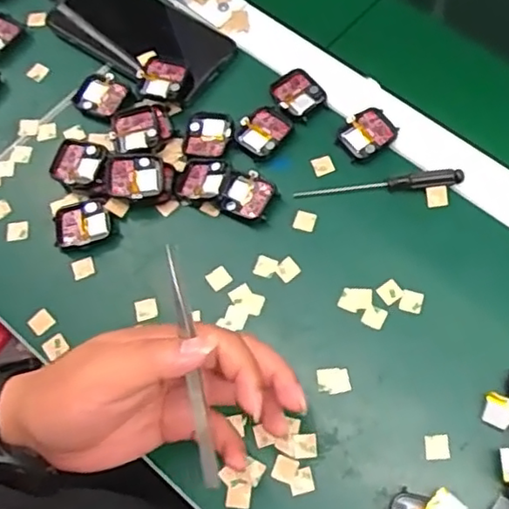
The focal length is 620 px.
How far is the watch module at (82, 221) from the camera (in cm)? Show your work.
Edge pixels: (55, 232), (111, 216)
Actual size parallel to the image plane ~ 4.6 cm
Size in pixels = sqrt((111 - 55)**2 + (232 - 216)**2) = 58 px
Depth = focal length * actual size / size in pixels = 620 * 4.6 / 58 = 49.2 cm
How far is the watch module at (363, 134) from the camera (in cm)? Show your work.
Edge pixels: (346, 152), (386, 116)
Actual size parallel to the image plane ~ 4.4 cm
Size in pixels = sqrt((386 - 346)**2 + (152 - 116)**2) = 54 px
Depth = focal length * actual size / size in pixels = 620 * 4.4 / 54 = 50.5 cm
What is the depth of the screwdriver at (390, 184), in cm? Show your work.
Edge pixels: (295, 192), (464, 175)
Actual size parallel to the image plane ~ 13.4 cm
Size in pixels = sqrt((464 - 295)**2 + (192 - 175)**2) = 170 px
Depth = focal length * actual size / size in pixels = 620 * 13.4 / 170 = 48.9 cm
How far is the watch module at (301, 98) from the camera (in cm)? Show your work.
Edge pixels: (273, 82), (306, 120)
Actual size parallel to the image plane ~ 4.3 cm
Size in pixels = sqrt((306 - 273)**2 + (120 - 82)**2) = 50 px
Depth = focal length * actual size / size in pixels = 620 * 4.3 / 50 = 53.3 cm
